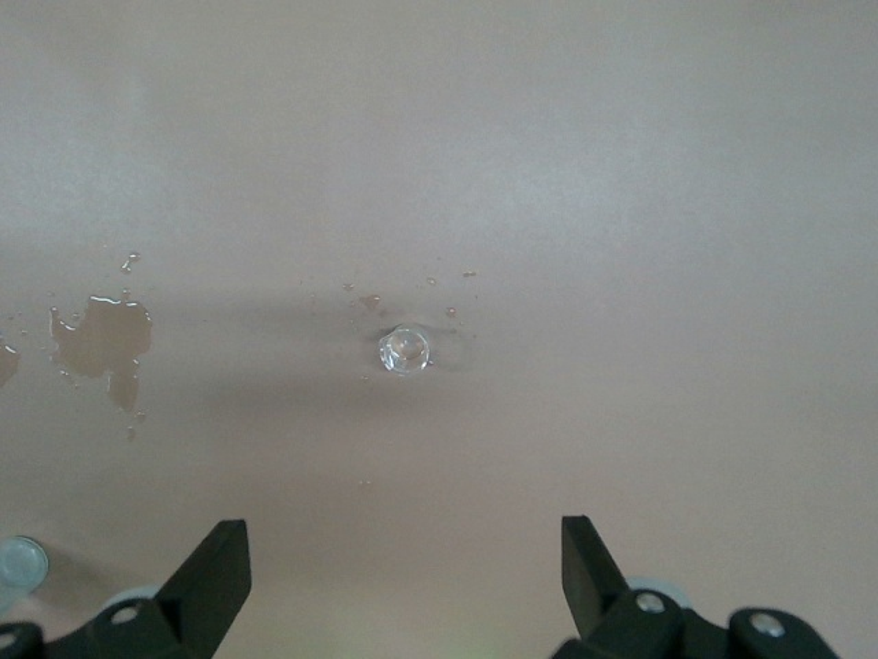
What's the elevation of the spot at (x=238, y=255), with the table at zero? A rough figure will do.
roughly 0 centimetres

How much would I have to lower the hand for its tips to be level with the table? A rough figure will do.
roughly 46 centimetres

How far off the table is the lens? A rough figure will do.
roughly 61 centimetres

